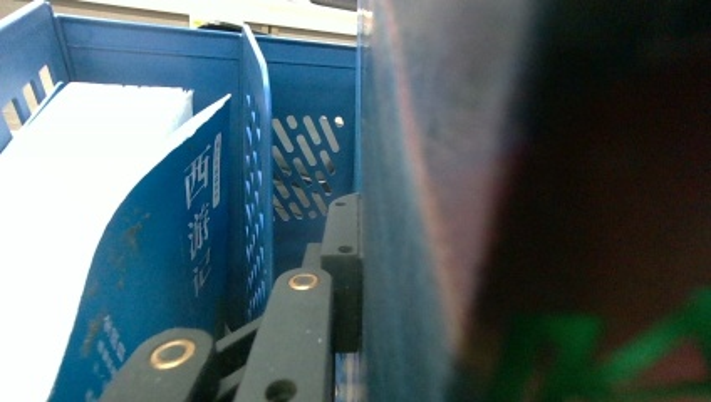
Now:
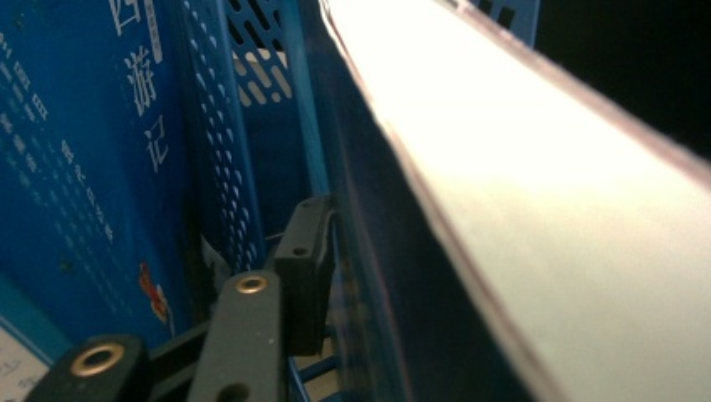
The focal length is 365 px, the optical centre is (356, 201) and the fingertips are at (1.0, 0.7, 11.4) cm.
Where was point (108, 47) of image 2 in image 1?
[177, 226]
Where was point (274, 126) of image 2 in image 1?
[306, 234]
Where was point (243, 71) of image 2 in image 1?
[287, 194]
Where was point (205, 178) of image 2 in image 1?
[237, 292]
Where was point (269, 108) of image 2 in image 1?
[304, 222]
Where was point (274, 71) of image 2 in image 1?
[312, 194]
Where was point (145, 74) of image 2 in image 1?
[202, 223]
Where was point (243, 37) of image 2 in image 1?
[290, 169]
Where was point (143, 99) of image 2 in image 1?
[197, 244]
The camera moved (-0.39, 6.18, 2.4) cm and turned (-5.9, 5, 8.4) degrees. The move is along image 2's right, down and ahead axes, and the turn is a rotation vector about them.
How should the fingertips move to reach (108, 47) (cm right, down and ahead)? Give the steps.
In image 1: (177, 226)
Lens distortion: small
Corrected for the turn = (177, 226) rotated by (5.9, -5, -8.4) degrees = (140, 218)
Shift in y = 218 - 47 = 171 px
Pixels from centre = 218 - 201 = 17 px
Depth = (focal length × move down - pixels from centre × move ahead) / shift = (365 × 6.18 - 17 × 2.4) / 171 = (2255.7 - 40.8) / 171 = 2214.9 / 171 = 13.0 cm
Right of the camera = (x - centre x) × depth / focal length = (108 - 356) × 13.0 / 365 = -8.8 cm
Down from the camera = (y - centre y) × depth / focal length = (47 - 201) × 13.0 / 365 = -5.5 cm
Offset = (right, down, depth) - fingertips = (-8.8, -5.5, 13.0) - (1.0, 0.7, 11.4) = (-9.8, -6.2, 1.6) cm
Would the fingertips close on that exact spot? no
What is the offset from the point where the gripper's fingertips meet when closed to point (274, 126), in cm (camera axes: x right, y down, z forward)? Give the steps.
In image 1: (306, 234)
Lens distortion: small
Corrected for the turn = (306, 234) rotated by (5.9, -5, -8.4) degrees = (276, 206)
Shift in y = 206 - 126 = 80 px
Pixels from centre = 206 - 201 = 5 px
Depth = (focal length × move down - pixels from centre × move ahead) / shift = (365 × 6.18 - 5 × 2.4) / 80 = (2255.7 - 12) / 80 = 2243.7 / 80 = 28.0 cm
Right of the camera = (x - centre x) × depth / focal length = (274 - 356) × 28.0 / 365 = -6.3 cm
Down from the camera = (y - centre y) × depth / focal length = (126 - 201) × 28.0 / 365 = -5.8 cm
Offset = (right, down, depth) - fingertips = (-6.3, -5.8, 28.0) - (1.0, 0.7, 11.4) = (-7.3, -6.5, 16.6) cm
Would the fingertips close on that exact spot? no
